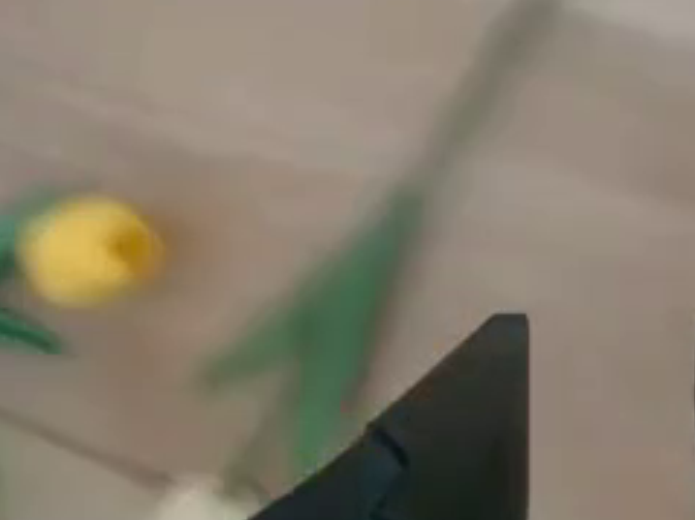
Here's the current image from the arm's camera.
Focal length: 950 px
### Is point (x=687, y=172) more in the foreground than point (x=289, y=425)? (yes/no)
yes

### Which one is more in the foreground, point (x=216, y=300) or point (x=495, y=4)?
point (x=495, y=4)

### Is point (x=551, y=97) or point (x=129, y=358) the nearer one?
point (x=551, y=97)

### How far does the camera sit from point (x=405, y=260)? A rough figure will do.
31 cm

